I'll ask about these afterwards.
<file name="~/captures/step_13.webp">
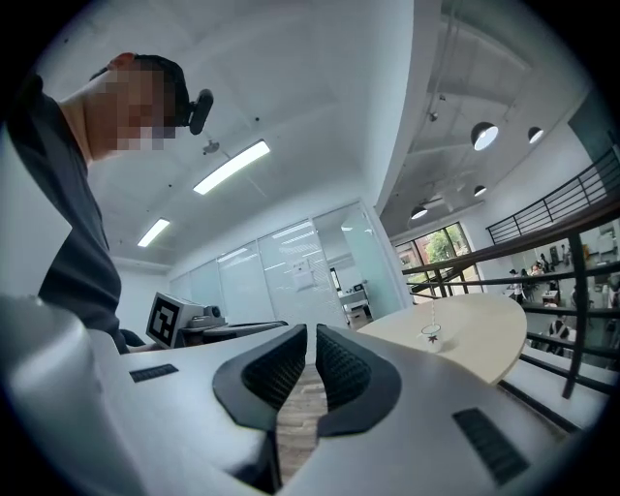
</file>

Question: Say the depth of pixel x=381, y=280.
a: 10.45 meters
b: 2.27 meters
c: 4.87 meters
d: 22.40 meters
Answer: b

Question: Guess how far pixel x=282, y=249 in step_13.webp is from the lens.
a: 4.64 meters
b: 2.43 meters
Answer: b

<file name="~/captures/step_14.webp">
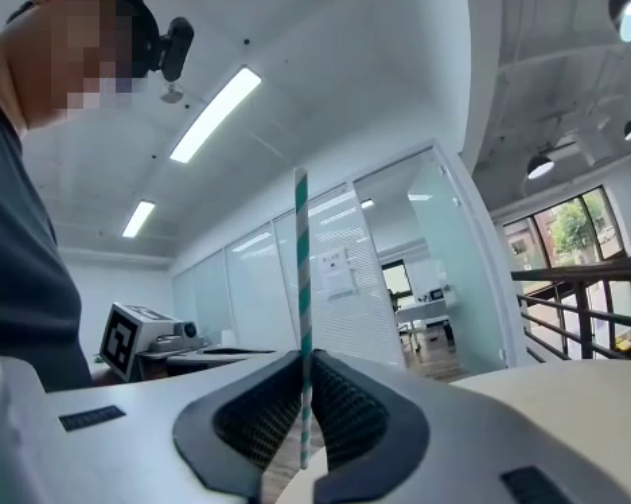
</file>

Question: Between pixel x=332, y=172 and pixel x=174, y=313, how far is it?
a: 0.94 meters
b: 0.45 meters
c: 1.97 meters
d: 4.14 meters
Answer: d

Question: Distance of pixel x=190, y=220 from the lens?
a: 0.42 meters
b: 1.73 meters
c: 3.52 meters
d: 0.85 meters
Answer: c

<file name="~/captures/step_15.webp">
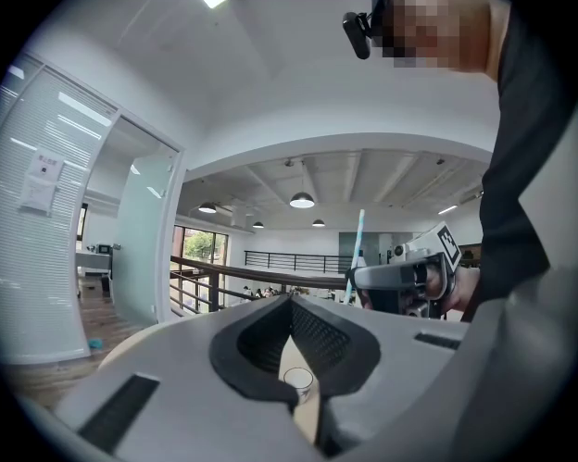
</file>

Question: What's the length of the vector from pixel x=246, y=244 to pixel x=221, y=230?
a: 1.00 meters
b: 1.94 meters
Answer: b

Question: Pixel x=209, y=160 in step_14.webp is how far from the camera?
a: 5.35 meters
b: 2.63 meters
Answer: b

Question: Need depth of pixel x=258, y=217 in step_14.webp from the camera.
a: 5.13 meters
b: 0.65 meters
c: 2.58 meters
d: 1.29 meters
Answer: c

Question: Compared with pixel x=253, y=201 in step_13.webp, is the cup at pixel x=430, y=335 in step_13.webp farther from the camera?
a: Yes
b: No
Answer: b

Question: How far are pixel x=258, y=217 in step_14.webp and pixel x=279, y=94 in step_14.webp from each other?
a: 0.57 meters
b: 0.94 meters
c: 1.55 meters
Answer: c

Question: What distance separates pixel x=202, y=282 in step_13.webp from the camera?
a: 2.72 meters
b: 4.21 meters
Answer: a

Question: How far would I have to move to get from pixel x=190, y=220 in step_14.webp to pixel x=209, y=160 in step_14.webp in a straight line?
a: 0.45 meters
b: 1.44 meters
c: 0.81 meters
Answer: b

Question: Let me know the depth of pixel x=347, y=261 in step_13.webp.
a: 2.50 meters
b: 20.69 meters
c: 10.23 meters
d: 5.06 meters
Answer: d

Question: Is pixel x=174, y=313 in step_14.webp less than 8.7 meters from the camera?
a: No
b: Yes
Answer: b

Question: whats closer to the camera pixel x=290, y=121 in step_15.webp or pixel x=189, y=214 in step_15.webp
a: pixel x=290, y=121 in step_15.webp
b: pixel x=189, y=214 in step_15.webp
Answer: a

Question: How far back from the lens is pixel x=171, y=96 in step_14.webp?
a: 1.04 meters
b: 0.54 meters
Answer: a

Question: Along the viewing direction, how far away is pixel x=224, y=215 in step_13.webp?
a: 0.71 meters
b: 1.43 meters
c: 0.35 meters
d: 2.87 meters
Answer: d

